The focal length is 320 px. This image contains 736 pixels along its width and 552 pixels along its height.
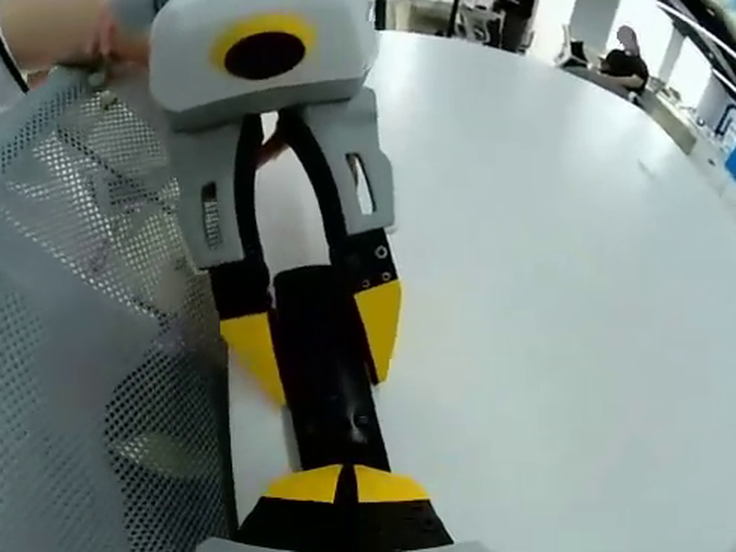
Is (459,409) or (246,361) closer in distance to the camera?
(246,361)

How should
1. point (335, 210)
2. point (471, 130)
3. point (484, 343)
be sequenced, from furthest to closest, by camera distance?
point (471, 130)
point (484, 343)
point (335, 210)

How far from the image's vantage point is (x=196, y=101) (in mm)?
80

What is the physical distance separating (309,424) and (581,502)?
16.4cm

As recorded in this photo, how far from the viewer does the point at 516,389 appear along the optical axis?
0.510ft

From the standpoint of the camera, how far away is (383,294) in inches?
5.35

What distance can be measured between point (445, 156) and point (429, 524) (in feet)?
0.891

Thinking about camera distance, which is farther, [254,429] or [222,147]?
[254,429]

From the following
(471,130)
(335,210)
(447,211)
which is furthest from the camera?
(471,130)

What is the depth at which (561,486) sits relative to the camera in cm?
12.3

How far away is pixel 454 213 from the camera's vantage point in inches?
8.85

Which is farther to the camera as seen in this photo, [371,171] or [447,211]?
[447,211]

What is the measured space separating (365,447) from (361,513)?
59 millimetres

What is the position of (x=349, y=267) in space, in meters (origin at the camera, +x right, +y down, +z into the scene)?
(-0.008, -0.003, 0.132)

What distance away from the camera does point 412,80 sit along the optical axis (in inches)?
14.46

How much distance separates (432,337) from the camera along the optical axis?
6.69 inches

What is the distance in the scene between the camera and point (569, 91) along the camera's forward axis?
0.492 meters

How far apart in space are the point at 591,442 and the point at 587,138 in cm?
42.1

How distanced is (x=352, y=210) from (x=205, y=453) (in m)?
0.149

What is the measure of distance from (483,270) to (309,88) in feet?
0.498

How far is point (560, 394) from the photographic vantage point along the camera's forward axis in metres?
0.154

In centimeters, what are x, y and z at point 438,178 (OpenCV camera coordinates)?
(5.7, -7.9, 24.6)

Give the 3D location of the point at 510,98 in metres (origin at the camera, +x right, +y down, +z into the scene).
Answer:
(0.210, -0.263, 0.379)
